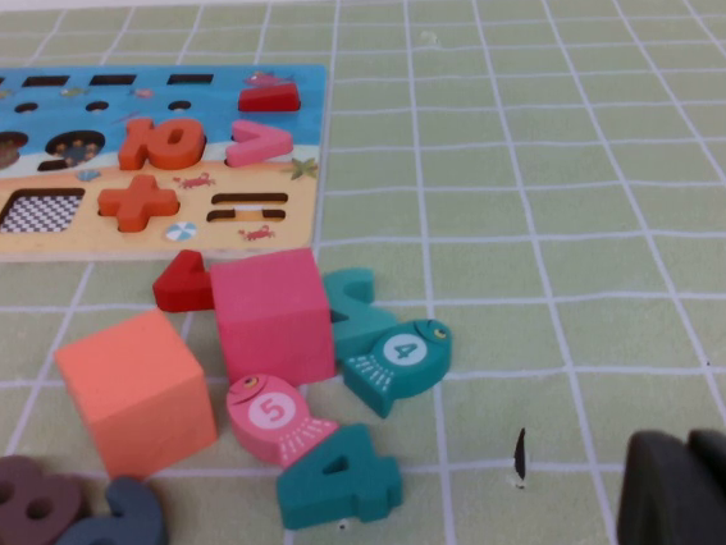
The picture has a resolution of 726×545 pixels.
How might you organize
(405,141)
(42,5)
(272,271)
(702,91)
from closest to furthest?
(272,271)
(405,141)
(702,91)
(42,5)

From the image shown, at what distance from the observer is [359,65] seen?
49.6 centimetres

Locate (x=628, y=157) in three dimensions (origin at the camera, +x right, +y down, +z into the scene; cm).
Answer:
(13.8, -6.0, 40.4)

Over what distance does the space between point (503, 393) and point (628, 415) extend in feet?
0.141

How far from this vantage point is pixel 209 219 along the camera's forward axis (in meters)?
0.361

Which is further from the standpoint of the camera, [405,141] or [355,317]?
[405,141]

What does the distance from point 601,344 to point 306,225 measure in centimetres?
14.0

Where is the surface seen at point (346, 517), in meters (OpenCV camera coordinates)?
(-0.005, 0.076, 0.239)

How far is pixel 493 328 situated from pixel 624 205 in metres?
0.111

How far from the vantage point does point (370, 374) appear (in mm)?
272

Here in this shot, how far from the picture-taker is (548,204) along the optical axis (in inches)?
14.68

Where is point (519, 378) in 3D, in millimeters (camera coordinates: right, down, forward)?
(58, 39, 286)

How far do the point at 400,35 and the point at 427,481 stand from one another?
363mm

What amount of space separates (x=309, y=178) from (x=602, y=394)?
0.179 m

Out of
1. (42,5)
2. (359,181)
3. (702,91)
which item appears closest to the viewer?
(359,181)

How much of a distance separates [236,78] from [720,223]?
0.283m

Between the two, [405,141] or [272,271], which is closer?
[272,271]

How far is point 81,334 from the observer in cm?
30.8

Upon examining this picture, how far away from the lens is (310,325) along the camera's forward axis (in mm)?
264

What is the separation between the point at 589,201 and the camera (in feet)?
1.228

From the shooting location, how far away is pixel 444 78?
1.568 feet

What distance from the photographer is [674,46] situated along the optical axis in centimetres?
50.5

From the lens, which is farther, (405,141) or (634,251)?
(405,141)
